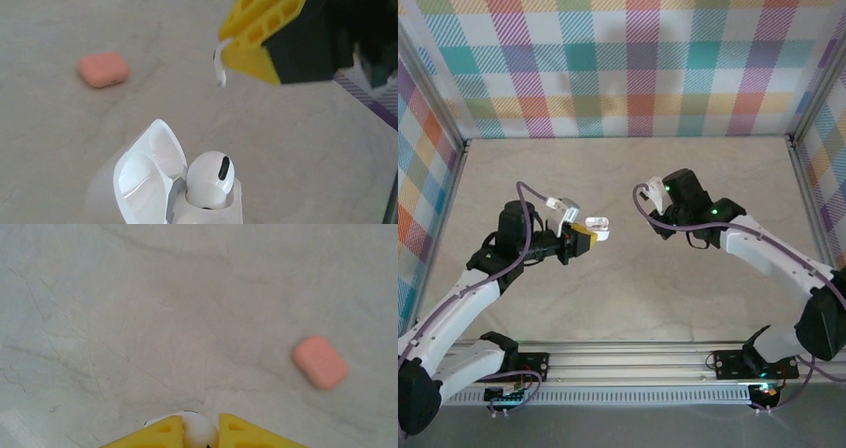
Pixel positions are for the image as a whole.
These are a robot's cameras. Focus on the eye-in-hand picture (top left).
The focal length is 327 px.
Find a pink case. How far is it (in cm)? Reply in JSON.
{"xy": [103, 69], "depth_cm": 39.7}
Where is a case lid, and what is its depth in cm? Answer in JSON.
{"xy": [140, 187], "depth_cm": 8.0}
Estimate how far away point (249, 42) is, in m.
0.189
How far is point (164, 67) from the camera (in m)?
0.474
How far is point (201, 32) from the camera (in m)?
0.570
